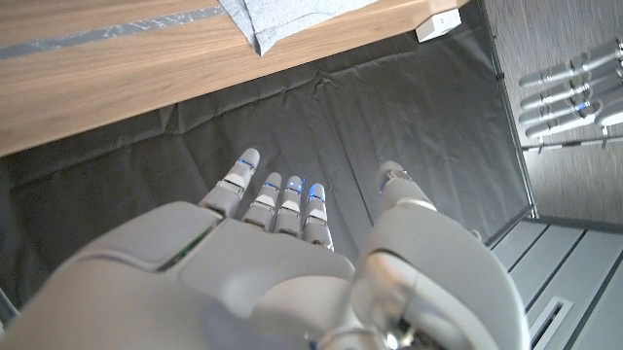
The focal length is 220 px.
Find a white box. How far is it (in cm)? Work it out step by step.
Location: (438, 23)
Edge pixels: (416, 33), (459, 17)
Size in pixels = sqrt((459 - 416)^2 + (33 - 17)^2) = 46 px
Physical size: about 16.6 cm
Depth = focal length * physical size / size in pixels = 220 * 16.6 / 46 = 79.4 cm
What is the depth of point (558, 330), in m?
1.004
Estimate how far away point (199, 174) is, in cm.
53.1
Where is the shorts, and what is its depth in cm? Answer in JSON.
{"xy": [283, 17], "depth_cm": 34.8}
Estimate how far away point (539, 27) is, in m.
1.330
